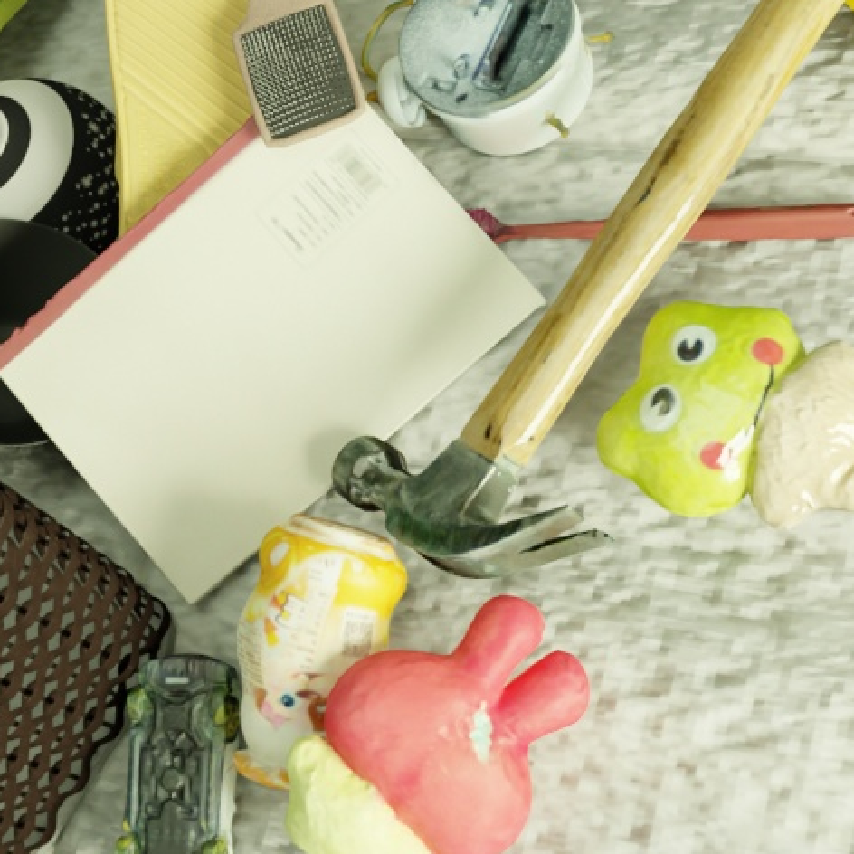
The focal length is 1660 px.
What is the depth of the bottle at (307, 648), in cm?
68.4
